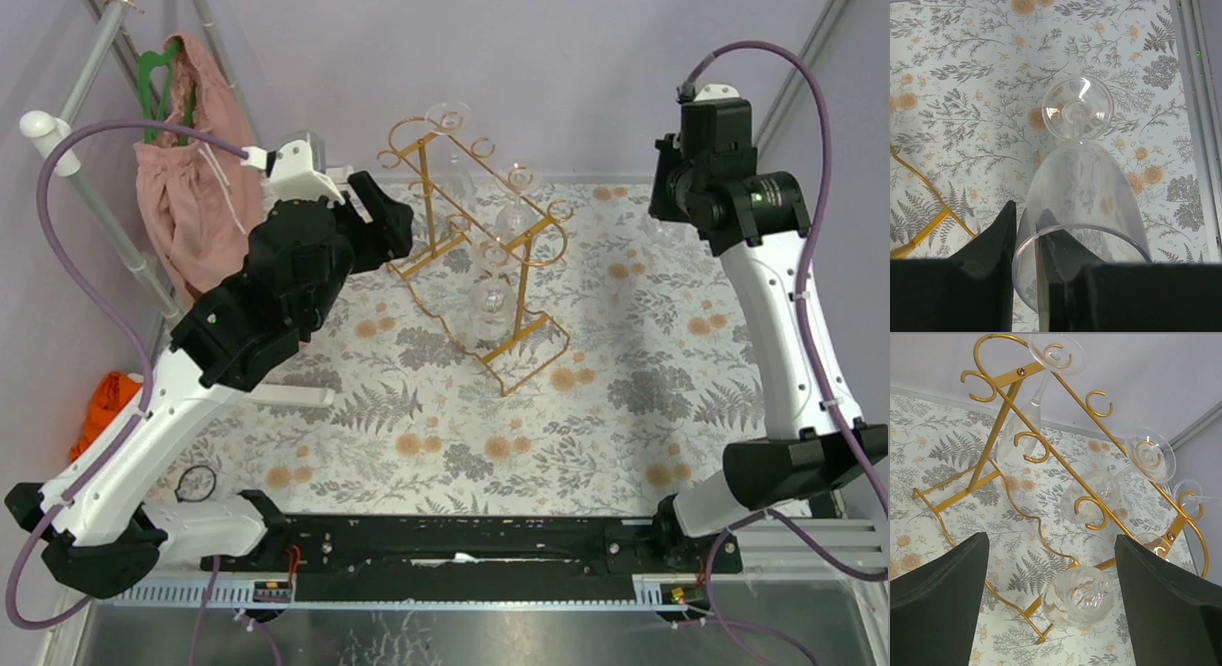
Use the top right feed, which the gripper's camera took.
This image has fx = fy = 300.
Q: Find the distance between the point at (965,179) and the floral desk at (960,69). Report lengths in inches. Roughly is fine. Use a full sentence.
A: Measured point to point, the point at (965,179) and the floral desk at (960,69) are 7 in apart.
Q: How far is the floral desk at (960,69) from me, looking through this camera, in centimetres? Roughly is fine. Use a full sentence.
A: The floral desk at (960,69) has a depth from the camera of 49 cm.
